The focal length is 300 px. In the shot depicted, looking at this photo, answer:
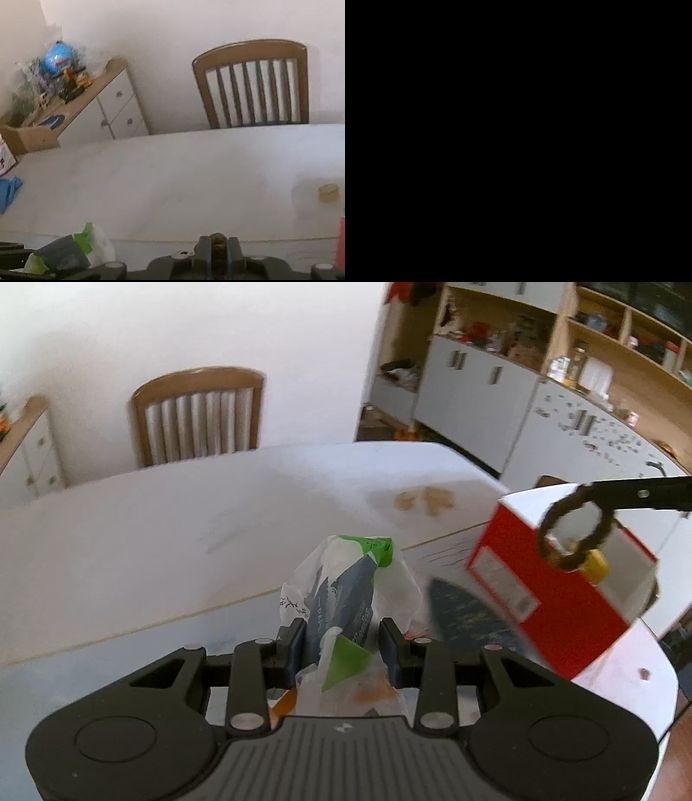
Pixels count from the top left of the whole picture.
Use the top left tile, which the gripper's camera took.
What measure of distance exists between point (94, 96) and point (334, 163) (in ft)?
2.885

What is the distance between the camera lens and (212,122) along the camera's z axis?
1307 millimetres

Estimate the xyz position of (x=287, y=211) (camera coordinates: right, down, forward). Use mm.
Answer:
(169, 105, 414)

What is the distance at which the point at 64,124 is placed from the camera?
93.4cm

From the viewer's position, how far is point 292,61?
1.122m

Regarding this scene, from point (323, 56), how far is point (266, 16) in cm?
28.9

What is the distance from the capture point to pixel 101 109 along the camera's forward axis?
3.751ft

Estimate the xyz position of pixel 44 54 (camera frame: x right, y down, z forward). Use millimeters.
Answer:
(-606, -405, 1294)

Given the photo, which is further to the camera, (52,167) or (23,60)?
(23,60)

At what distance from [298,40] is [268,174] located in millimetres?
844

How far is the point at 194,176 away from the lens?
553 mm

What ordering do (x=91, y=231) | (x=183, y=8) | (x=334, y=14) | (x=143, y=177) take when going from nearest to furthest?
1. (x=91, y=231)
2. (x=143, y=177)
3. (x=334, y=14)
4. (x=183, y=8)

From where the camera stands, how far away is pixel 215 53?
1.140 meters

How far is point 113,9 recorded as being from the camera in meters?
1.242

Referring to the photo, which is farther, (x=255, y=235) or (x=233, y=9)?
(x=233, y=9)

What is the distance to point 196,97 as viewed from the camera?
1376 millimetres

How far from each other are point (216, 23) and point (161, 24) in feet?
0.764
